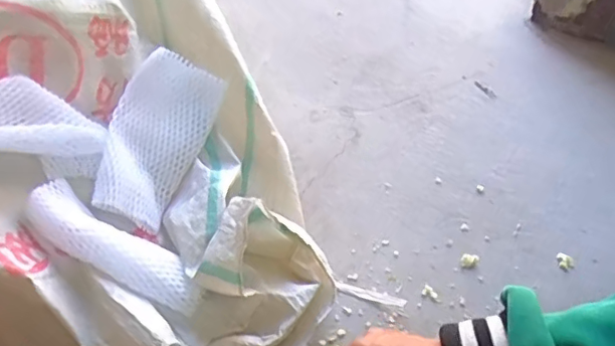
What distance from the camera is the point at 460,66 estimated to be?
4.360 feet

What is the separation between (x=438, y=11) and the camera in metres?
1.456

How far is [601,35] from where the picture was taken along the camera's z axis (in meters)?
1.367

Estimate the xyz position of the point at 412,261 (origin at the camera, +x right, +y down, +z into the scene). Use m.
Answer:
(0.185, 0.155, 0.988)

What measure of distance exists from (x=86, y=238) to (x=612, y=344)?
0.697 metres

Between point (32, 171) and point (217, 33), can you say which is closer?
point (32, 171)

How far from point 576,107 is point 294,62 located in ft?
2.114

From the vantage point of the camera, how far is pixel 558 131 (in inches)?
47.63

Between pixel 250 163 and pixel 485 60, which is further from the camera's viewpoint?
pixel 485 60

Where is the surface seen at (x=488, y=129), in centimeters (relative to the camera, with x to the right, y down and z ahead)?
(39.0, -9.4, 120.9)

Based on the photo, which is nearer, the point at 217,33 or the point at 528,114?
the point at 217,33

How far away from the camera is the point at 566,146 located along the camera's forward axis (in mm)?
1173

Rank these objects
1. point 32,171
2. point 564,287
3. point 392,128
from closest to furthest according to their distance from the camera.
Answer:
1. point 32,171
2. point 564,287
3. point 392,128

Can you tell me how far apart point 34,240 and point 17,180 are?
10.9cm

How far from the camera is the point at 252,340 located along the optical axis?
806mm

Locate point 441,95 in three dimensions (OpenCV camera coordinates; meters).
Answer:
(0.302, -0.175, 1.264)

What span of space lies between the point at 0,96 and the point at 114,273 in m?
0.320

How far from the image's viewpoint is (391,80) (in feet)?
4.289

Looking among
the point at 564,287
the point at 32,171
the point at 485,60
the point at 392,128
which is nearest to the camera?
the point at 32,171

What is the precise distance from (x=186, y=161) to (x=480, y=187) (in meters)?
0.566

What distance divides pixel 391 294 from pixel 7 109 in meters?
0.673

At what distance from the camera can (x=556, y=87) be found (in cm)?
129.6

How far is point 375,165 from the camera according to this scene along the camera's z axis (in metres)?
1.107
